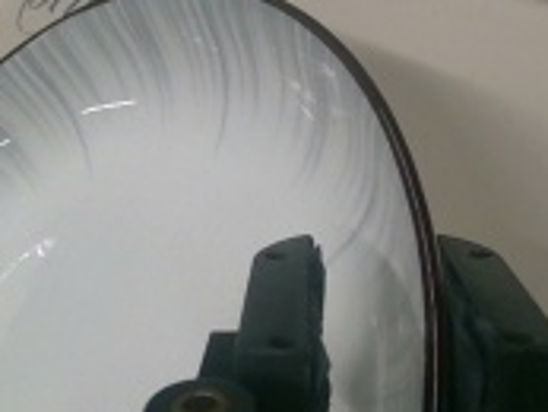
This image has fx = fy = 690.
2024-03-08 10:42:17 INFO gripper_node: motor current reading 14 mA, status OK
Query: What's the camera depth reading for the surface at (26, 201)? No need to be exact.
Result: I'd estimate 19 cm.
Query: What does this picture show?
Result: It shows a white dish with grey streaks and a dark rim on a pale surface, with one dark gripper finger over the dish and another outside its edge.
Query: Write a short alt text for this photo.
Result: A dark gripper closes around the rim of a pale dish with grey streaks.
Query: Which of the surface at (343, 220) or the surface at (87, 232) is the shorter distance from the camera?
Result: The surface at (343, 220) is closer.
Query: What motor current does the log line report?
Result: The log line reports a motor current of 14 mA.
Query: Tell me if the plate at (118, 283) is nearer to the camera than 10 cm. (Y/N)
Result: N
